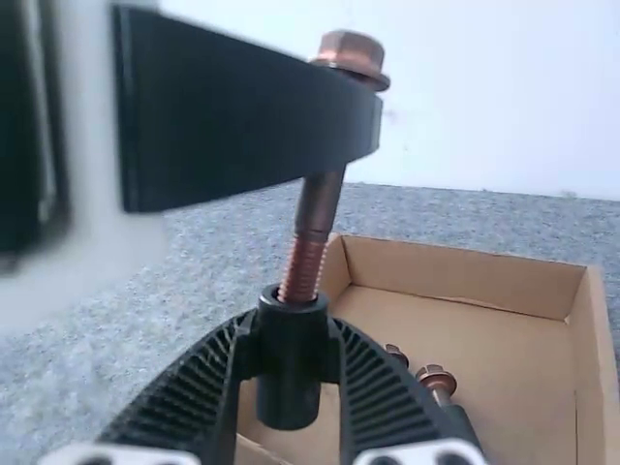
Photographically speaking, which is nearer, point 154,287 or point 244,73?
point 244,73

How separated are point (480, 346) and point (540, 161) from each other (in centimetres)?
20.5

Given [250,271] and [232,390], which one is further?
[250,271]

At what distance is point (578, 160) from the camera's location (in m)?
0.354

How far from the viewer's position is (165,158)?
54 mm

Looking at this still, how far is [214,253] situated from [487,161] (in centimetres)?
24.9

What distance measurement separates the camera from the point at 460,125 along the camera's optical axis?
38.2 centimetres

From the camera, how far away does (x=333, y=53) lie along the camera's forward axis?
0.093 m

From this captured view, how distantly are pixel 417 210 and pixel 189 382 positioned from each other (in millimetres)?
316

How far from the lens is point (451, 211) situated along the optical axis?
372 mm

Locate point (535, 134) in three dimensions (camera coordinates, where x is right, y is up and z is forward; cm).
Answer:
(17.6, 8.1, 35.9)

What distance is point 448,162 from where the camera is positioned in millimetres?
402

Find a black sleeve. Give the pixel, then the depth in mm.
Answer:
[289, 384], 110 mm

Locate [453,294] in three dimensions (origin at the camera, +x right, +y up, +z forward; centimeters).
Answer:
(8.2, -3.8, 26.7)

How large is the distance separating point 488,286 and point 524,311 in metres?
0.024

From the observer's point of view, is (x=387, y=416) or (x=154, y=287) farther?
(x=154, y=287)

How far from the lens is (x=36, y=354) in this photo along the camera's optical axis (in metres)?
0.273

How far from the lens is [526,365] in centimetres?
22.0
